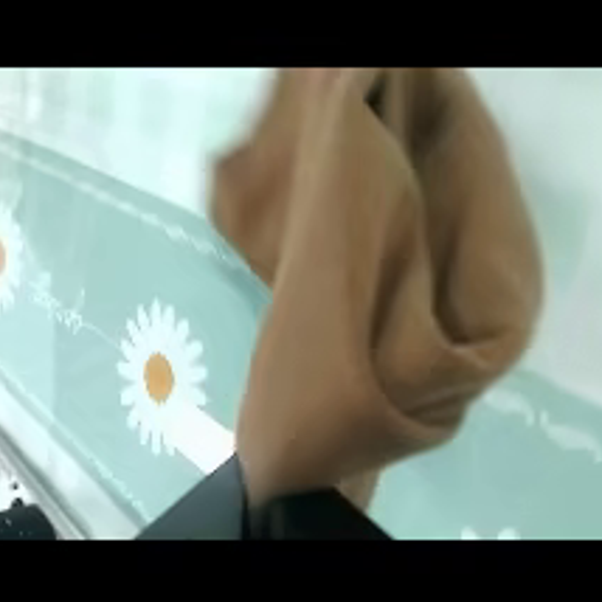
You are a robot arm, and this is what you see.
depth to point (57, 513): 62.8 centimeters
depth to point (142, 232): 52.2 centimeters
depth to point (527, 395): 32.1 centimeters
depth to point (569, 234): 30.5 centimeters
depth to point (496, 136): 31.8 centimeters
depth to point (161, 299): 50.8 centimeters
